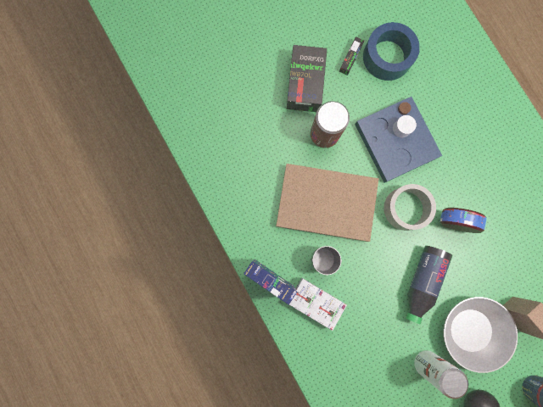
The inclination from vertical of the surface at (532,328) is 1 degree.
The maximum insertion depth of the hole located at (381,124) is 0.005 m.
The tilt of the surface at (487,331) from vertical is 89 degrees.
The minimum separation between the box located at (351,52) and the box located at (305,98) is 0.036 m.
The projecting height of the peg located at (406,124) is 0.032 m.
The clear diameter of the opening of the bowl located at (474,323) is 0.145 m.
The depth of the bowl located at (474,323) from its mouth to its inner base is 0.038 m.
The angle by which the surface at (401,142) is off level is 0 degrees.
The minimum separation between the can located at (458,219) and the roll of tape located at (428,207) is 0.018 m.
